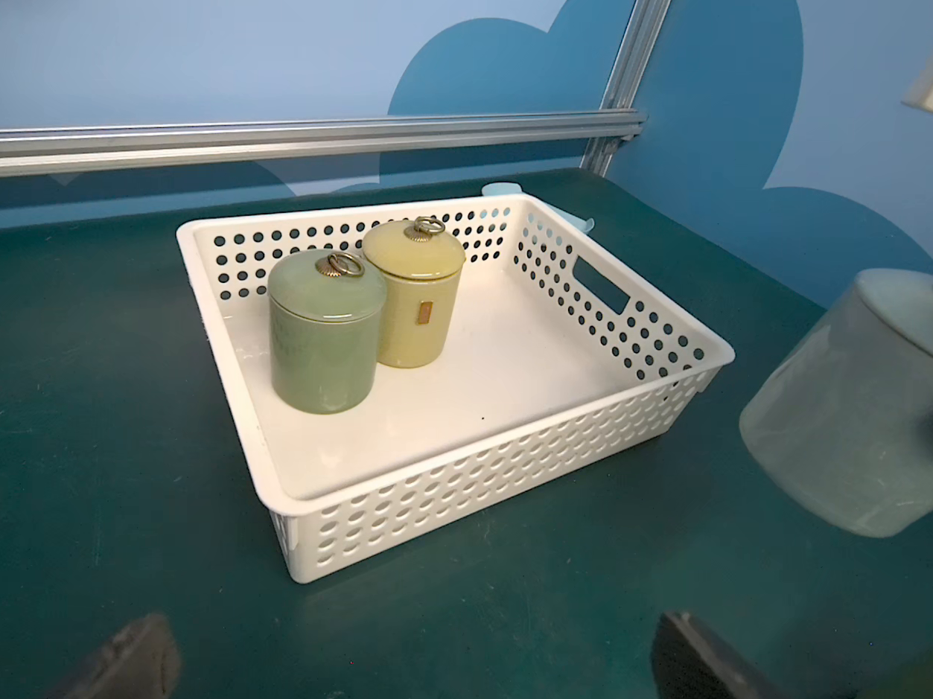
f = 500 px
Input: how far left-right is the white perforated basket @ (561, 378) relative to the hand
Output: About 12.2 cm to the right.
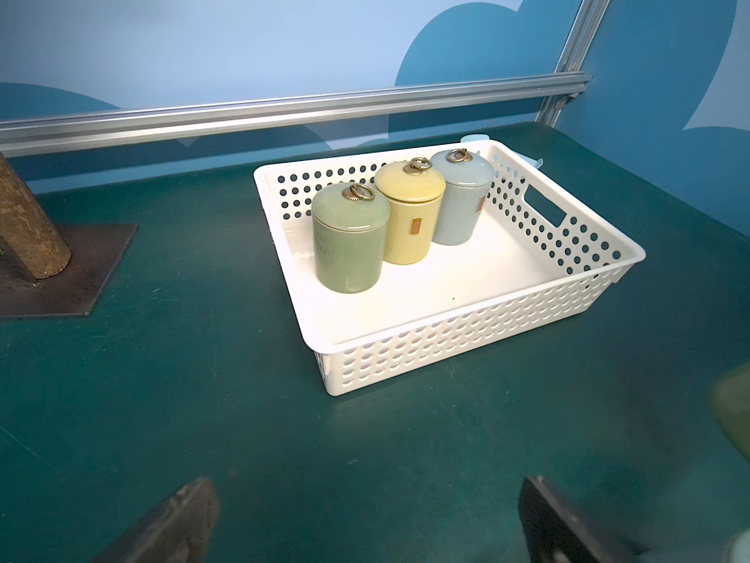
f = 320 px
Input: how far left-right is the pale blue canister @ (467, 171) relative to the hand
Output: About 11.2 cm to the right.
